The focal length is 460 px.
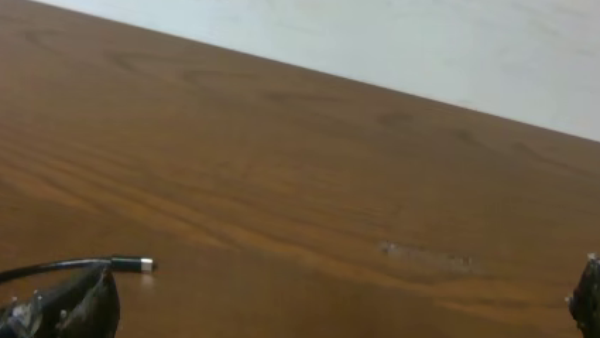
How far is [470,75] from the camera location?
0.568 meters

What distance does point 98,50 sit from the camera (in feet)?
1.839

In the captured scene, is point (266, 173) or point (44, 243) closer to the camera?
point (44, 243)

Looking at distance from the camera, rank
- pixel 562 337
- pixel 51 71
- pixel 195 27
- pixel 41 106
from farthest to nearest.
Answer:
1. pixel 195 27
2. pixel 51 71
3. pixel 41 106
4. pixel 562 337

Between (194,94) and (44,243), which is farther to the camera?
(194,94)

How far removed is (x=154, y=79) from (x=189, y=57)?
2.97 inches

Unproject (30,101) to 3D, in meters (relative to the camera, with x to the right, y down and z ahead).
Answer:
(-0.255, -0.065, 0.451)

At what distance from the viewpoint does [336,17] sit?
56.8 centimetres

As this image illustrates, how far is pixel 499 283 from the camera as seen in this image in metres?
0.339

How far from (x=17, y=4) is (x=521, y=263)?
2.261ft

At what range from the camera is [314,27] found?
58.1 centimetres

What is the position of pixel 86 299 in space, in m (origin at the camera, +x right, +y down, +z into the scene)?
(-0.039, 0.023, 0.088)

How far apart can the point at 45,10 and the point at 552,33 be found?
65.7 centimetres

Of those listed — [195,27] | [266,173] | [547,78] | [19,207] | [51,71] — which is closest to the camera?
[19,207]

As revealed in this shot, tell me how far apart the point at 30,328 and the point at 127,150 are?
0.354 meters

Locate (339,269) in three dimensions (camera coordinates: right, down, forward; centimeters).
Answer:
(2.9, 7.1, 33.1)

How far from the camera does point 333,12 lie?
564 mm

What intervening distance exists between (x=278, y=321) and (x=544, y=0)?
1.529 ft

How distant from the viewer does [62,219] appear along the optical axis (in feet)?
1.102

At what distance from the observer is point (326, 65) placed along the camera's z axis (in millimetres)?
605

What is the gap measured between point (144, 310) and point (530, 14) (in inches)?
19.93

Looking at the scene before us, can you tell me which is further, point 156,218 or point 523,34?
point 523,34

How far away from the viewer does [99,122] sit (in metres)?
0.439
